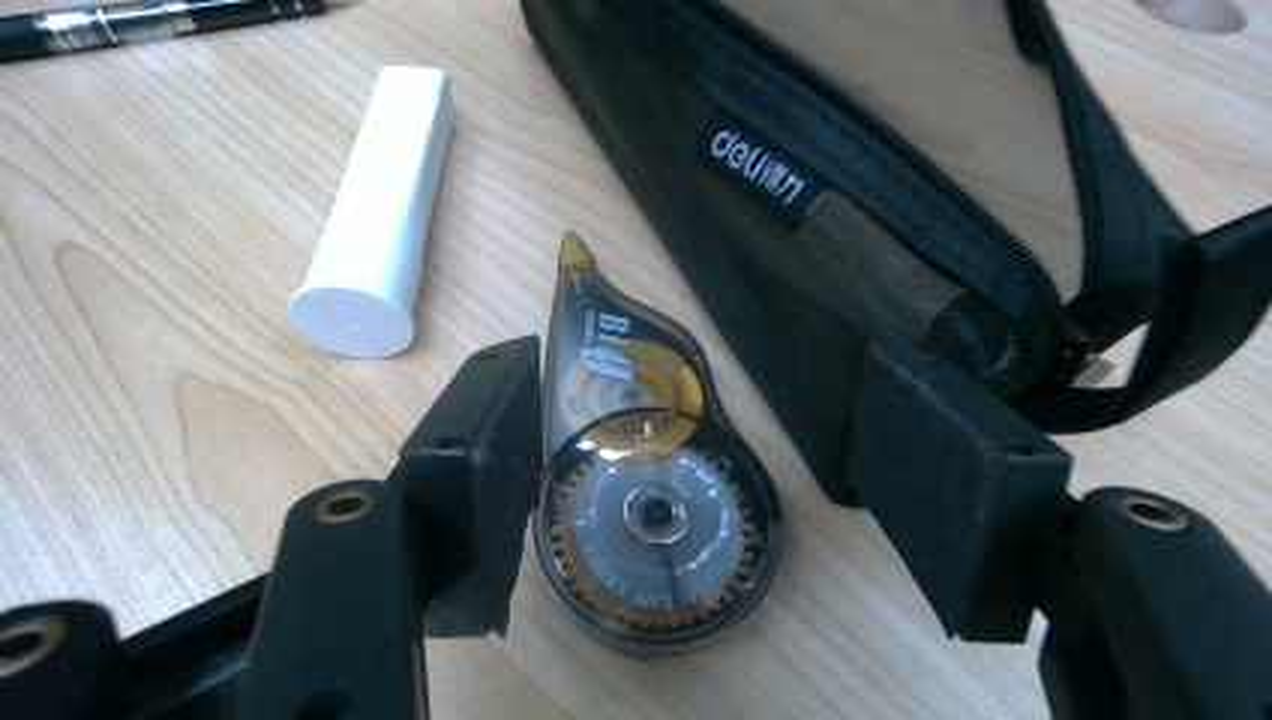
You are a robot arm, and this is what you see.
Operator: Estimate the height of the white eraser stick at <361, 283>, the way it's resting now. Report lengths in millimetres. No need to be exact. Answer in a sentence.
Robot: The white eraser stick at <361, 283> rises 24 mm from the tabletop.
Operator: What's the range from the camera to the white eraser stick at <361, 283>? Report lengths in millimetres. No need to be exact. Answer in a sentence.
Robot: The distance between the lens and the white eraser stick at <361, 283> is 142 mm.
